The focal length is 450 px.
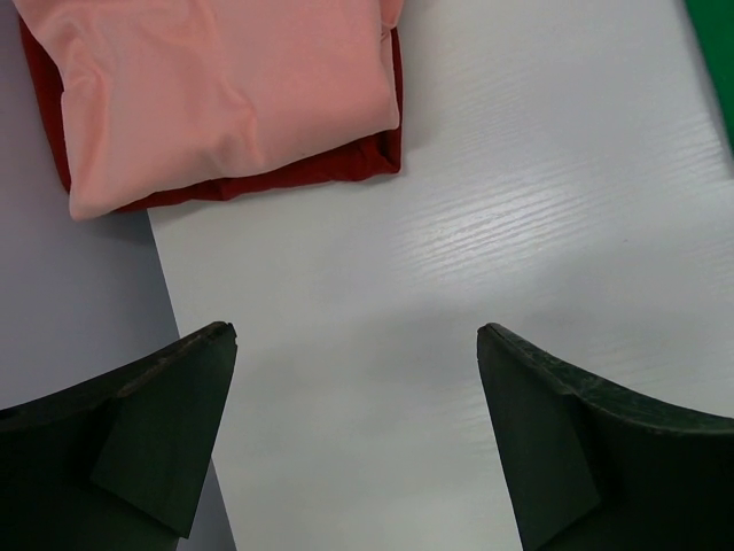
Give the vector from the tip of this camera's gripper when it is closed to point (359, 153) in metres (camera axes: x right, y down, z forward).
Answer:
(0.000, -0.082, 0.080)

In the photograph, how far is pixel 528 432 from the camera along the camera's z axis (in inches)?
3.99

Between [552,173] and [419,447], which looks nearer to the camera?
[552,173]

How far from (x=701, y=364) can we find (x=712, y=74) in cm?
12.6

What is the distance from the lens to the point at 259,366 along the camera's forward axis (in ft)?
0.957

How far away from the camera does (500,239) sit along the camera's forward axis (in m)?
0.230

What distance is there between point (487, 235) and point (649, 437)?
18.2 cm

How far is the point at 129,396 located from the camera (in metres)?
0.087

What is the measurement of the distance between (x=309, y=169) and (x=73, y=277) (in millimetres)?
181

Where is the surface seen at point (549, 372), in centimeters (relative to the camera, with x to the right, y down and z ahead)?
(3.9, 2.0, 9.7)

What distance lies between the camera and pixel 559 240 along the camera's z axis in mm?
219

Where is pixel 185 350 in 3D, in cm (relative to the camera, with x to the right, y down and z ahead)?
(-4.7, 1.8, 11.5)

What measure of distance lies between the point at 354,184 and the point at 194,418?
173mm

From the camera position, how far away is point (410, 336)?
0.252 meters

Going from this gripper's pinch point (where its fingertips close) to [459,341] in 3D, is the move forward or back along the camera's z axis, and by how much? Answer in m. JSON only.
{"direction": "forward", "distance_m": 0.092}

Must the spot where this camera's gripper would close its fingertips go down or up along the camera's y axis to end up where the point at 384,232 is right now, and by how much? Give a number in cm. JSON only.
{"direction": "up", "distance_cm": 4.4}

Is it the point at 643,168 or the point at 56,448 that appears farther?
the point at 643,168

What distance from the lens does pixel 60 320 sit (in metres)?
0.283

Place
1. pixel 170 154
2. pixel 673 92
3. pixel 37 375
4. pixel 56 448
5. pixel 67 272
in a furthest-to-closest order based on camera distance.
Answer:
1. pixel 67 272
2. pixel 37 375
3. pixel 170 154
4. pixel 673 92
5. pixel 56 448

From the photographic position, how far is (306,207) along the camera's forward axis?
0.892 feet

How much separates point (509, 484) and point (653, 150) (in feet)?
0.556

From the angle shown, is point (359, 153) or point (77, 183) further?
point (77, 183)

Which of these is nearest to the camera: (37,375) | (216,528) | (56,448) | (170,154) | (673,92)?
(56,448)

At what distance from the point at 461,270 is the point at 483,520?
0.136 meters

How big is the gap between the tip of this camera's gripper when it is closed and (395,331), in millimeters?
108

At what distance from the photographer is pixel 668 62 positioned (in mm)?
198

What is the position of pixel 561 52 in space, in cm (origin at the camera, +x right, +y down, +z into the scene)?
(9.2, -11.1, 21.5)
